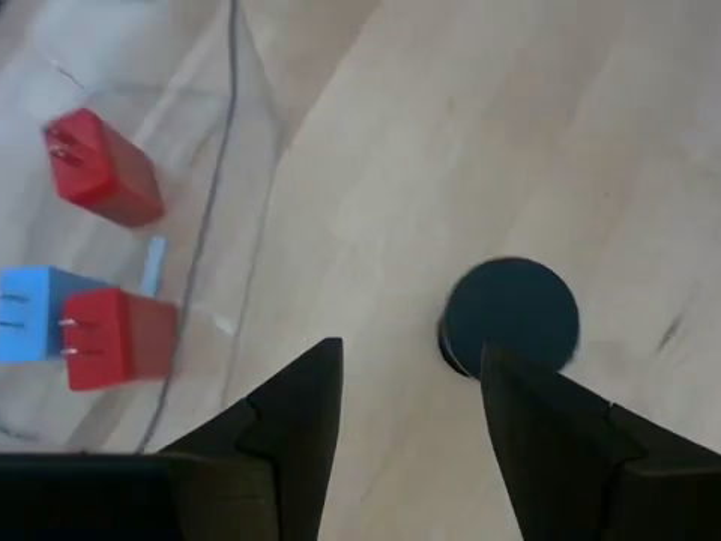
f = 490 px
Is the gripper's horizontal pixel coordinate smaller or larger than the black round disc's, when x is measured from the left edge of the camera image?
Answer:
Smaller
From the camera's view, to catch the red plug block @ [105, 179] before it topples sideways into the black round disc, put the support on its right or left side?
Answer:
Right
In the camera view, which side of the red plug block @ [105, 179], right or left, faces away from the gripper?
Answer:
Left
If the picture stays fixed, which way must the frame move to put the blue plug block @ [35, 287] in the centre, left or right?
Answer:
Left
